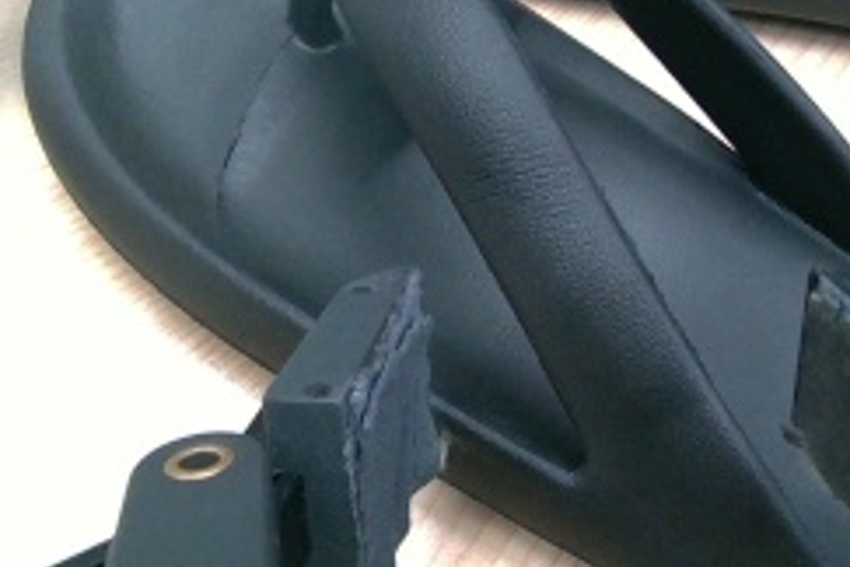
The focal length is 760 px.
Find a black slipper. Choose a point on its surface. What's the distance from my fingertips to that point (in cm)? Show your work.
Where the fingertips would meet: pixel (606, 328), depth ≈ 11.2 cm
Black slipper: pixel (341, 138), depth ≈ 16.8 cm
Ahead = object depth - fingertip depth = 16.8 - 11.2 = 5.6 cm
Right of the fingertips ≈ -5.4 cm
Down from the fingertips ≈ -4.1 cm
Straight-line distance = √(ahead² + right² + down²) = √(5.6² + (-5.4)² + (-4.1)²) = 8.8 cm
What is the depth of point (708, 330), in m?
0.173
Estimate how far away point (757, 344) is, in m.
0.173
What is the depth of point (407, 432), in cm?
9.3
